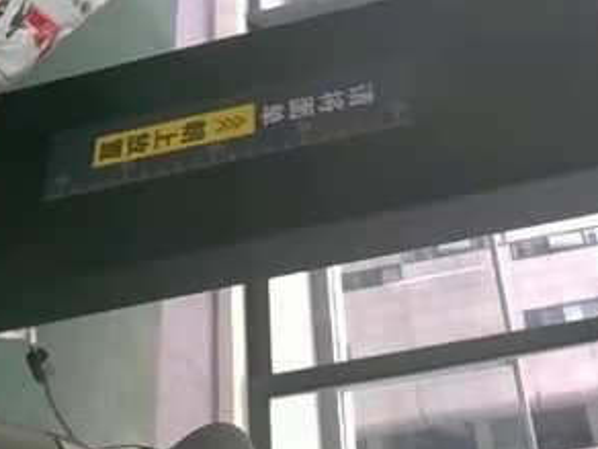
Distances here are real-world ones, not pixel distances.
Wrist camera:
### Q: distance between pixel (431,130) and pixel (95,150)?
My estimate is 19.6 cm.

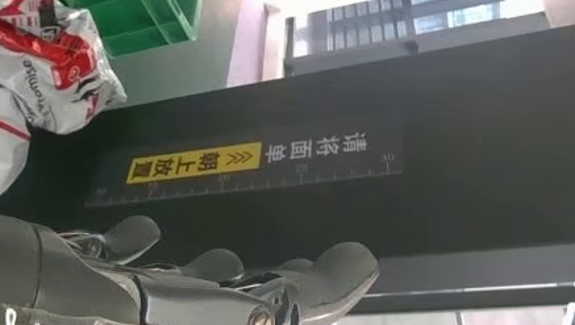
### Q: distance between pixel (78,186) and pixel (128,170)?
My estimate is 4.2 cm.

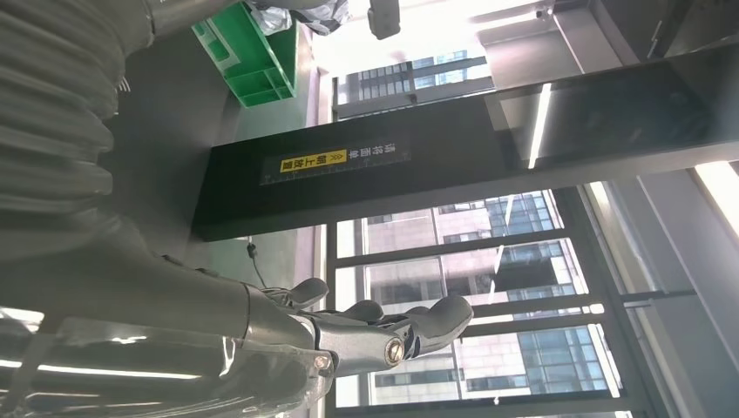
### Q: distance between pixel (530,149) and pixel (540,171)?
My estimate is 3.2 cm.

